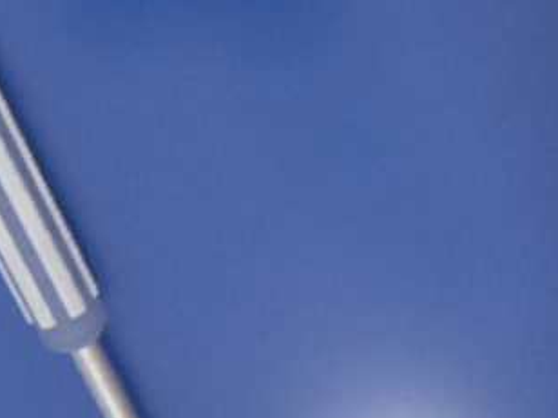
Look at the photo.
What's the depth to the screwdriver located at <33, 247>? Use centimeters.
22.4 cm.

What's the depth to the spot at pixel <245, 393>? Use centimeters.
26.4 cm.

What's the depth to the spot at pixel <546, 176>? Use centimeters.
24.5 cm.

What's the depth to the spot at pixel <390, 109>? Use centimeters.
23.5 cm.

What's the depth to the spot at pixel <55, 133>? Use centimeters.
23.1 cm.

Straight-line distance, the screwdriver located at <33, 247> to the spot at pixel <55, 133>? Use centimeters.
2.7 cm.

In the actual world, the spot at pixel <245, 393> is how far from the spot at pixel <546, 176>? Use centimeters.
9.2 cm.

